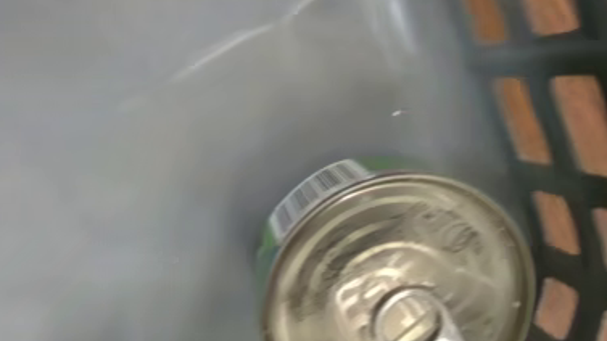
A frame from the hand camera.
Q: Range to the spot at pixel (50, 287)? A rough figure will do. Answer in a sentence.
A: Along the camera's viewing axis, the spot at pixel (50, 287) is 0.15 m out.
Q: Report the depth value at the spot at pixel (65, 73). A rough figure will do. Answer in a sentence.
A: From the viewpoint of this photo, the spot at pixel (65, 73) is 0.14 m away.
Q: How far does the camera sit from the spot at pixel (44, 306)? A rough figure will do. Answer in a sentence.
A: The image puts the spot at pixel (44, 306) at a depth of 0.15 m.
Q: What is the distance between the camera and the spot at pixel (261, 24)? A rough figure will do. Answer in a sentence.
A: From the viewpoint of this photo, the spot at pixel (261, 24) is 0.15 m away.
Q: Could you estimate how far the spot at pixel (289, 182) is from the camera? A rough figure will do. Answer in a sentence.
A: The distance from the camera to the spot at pixel (289, 182) comes out to 0.16 m.
